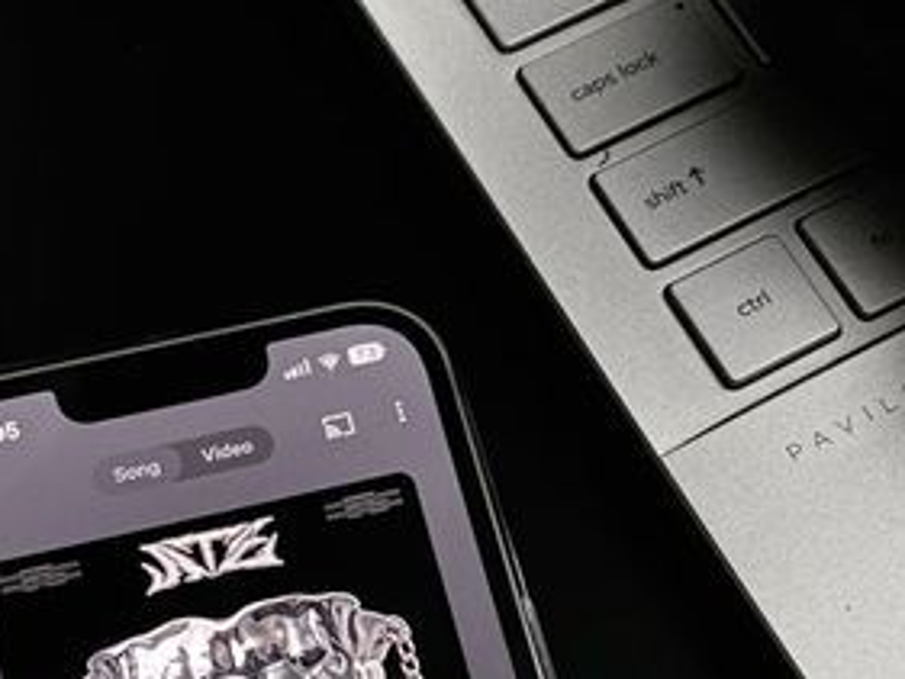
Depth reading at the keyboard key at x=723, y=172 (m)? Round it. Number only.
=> 0.44
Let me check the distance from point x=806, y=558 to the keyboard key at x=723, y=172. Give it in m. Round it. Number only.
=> 0.05
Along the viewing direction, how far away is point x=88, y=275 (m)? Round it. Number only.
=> 0.45
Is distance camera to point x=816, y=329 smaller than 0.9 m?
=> Yes
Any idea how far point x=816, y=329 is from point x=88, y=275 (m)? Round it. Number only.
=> 0.10
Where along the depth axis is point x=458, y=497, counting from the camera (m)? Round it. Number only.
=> 0.43
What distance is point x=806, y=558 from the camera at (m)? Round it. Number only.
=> 0.42
